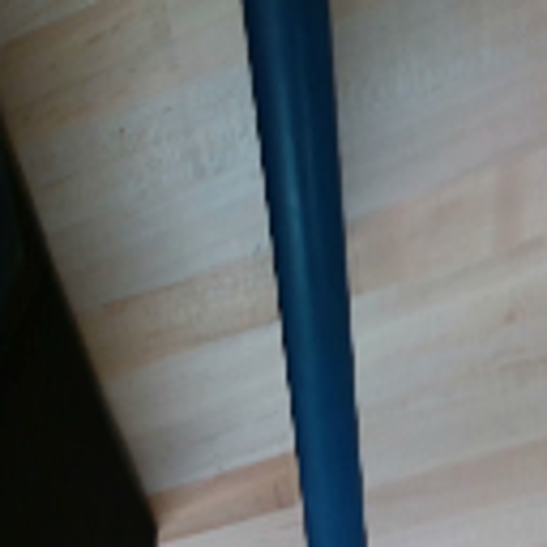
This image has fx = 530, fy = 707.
pixel [382, 190] camera depth	0.270 m
straight-line distance pixel [382, 190] to pixel [91, 433]	0.185 m
pixel [532, 408] distance from lens	0.318 m
